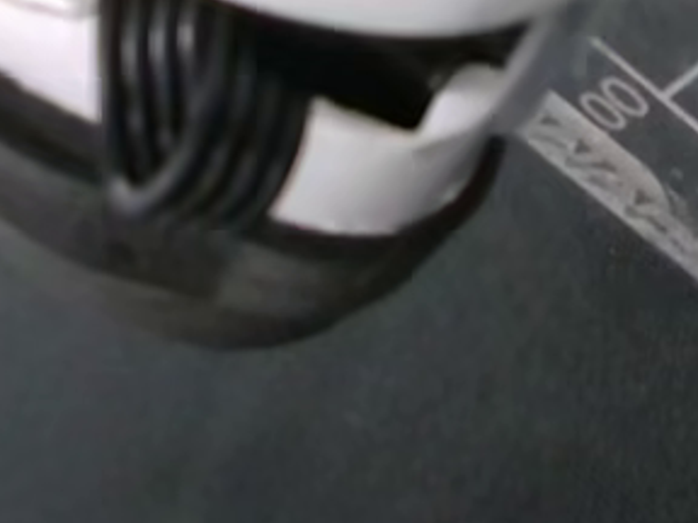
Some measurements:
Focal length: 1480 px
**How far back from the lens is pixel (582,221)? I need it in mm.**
Estimated at 185 mm.

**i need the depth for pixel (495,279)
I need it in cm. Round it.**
19 cm or so.

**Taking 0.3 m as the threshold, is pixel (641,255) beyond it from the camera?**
No.

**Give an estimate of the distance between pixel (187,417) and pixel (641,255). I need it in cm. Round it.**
I get 9 cm.

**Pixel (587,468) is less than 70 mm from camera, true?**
No.

